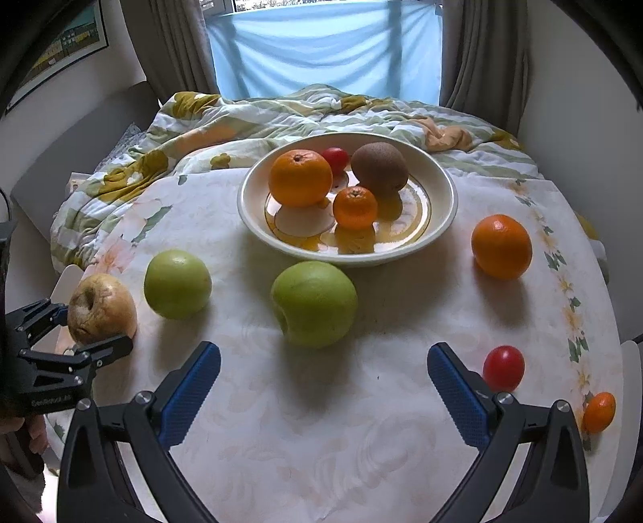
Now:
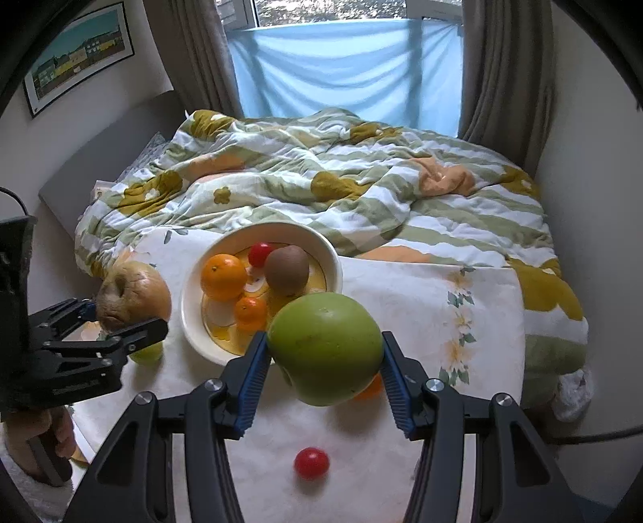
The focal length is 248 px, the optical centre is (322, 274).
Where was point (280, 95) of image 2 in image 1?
[258, 78]
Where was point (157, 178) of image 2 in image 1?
[139, 161]
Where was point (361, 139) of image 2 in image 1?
[352, 109]
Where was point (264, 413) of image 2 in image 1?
[414, 331]
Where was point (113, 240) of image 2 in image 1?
[94, 231]
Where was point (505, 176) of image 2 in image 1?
[495, 135]
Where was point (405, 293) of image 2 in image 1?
[486, 194]
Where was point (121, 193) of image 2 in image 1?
[101, 180]
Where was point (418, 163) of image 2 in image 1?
[419, 123]
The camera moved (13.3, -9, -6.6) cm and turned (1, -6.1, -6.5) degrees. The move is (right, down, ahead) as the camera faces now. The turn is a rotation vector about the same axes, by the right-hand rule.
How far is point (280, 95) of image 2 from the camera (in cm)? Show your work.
Match in image 1: (258, 78)
Lens distortion: too large to triangulate
Depth ≈ 121.6 cm
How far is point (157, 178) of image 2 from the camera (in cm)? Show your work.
Match in image 1: (139, 161)
Lens distortion: too large to triangulate
Depth ≈ 84.7 cm
